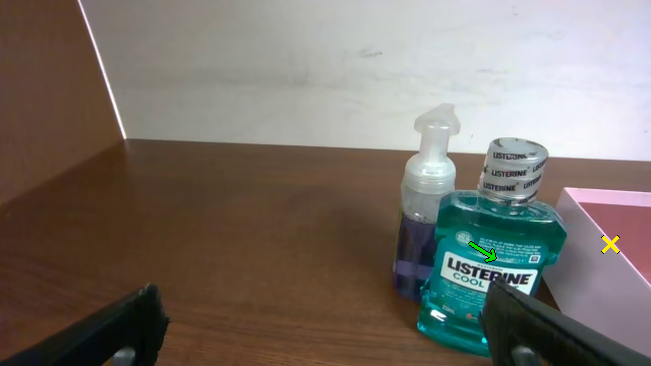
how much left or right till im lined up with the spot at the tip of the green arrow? Right 11.1cm.
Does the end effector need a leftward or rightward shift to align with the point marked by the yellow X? Right.
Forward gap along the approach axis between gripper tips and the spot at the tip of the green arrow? Around 10.2cm.
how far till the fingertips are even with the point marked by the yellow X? Around 12.4cm.
